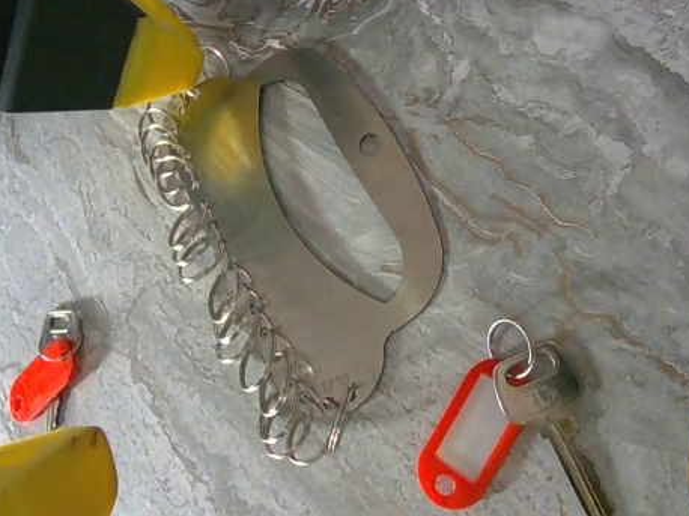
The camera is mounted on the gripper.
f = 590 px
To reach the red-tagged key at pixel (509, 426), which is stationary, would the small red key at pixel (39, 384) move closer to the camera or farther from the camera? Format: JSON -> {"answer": "closer"}
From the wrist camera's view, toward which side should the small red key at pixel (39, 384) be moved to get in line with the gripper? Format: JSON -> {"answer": "right"}
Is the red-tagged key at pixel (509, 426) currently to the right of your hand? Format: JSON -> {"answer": true}
